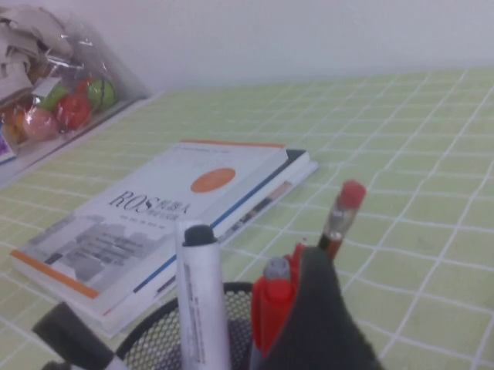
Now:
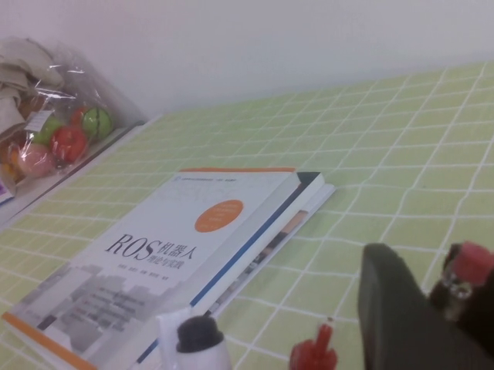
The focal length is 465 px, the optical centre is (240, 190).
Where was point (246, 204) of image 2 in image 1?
[238, 172]
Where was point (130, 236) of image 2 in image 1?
[131, 193]
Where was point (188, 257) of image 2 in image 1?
[183, 212]
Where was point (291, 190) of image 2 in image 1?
[279, 163]
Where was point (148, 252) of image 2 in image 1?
[147, 206]
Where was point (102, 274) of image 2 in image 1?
[104, 222]
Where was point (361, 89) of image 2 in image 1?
[353, 82]
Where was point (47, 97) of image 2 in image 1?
[55, 65]
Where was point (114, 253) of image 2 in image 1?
[116, 206]
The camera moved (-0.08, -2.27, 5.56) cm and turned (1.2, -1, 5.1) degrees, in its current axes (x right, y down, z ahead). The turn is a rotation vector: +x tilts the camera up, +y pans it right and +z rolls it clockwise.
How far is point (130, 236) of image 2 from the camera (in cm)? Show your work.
Match in image 1: (131, 193)
Lens distortion: small
With the camera's turn undone = (131, 193) rotated by (-1.2, 1, -5.1) degrees = (141, 212)
Disparity in y = 212 - 236 = -24 px
Pixels from centre = 212 - 190 = 22 px
Depth = (focal length * move down - pixels from centre * move ahead) / disparity = (465 * (-2.27) - 22 * 5.56) / (-24) = (-1055.55 - 122.32) / (-24) = -1177.87 / (-24) = 49.1 cm
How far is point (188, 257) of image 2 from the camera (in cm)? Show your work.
Match in image 1: (183, 212)
Lens distortion: small
With the camera's turn undone = (183, 212) rotated by (-1.2, 1, -5.1) degrees = (194, 226)
Disparity in y = 226 - 257 = -31 px
Pixels from centre = 226 - 190 = 36 px
Depth = (focal length * move down - pixels from centre * move ahead) / disparity = (465 * (-2.27) - 36 * 5.56) / (-31) = (-1055.55 - 200.16) / (-31) = -1255.71 / (-31) = 40.5 cm
